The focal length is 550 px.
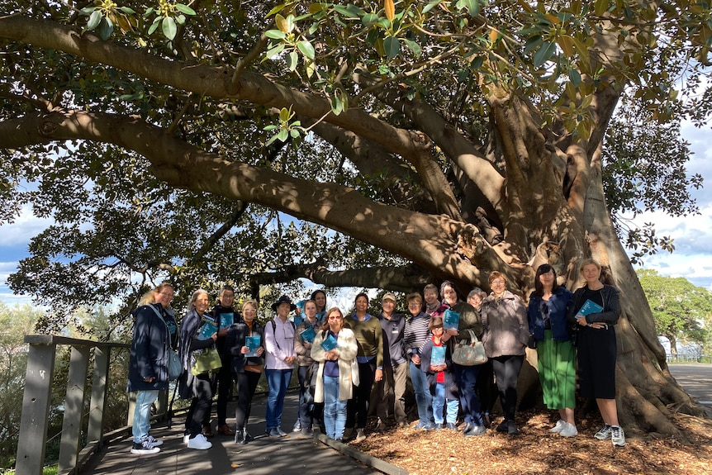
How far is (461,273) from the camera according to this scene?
7293 millimetres

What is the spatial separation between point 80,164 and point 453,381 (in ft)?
25.8

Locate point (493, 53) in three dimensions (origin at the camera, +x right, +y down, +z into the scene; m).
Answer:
(1.12, -1.51, 4.46)

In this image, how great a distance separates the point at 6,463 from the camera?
12.5 metres

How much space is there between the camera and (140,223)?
12.5 m

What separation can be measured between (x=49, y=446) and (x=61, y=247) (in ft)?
17.6

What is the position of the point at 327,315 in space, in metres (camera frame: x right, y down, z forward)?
(-0.33, 0.92, 6.37)

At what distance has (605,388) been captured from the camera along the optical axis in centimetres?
538

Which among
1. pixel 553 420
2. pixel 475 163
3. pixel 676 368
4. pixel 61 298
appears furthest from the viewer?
pixel 676 368

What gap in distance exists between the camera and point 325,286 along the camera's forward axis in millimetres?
12406

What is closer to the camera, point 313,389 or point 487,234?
point 313,389

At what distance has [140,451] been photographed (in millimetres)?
5594

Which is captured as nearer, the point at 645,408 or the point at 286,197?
the point at 645,408

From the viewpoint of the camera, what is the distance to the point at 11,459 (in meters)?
12.6

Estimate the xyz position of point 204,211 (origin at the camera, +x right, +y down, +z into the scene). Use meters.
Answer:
(-3.46, -0.60, 12.46)

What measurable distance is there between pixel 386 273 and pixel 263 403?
364cm

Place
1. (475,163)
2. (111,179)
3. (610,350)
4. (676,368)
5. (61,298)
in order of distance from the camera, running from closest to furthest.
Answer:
(610,350)
(475,163)
(111,179)
(61,298)
(676,368)

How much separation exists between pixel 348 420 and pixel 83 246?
855 cm

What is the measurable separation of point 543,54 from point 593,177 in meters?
6.62

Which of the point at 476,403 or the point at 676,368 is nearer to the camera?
the point at 476,403

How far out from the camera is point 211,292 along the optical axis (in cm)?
976

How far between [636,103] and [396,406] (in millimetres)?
8639

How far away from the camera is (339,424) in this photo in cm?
607
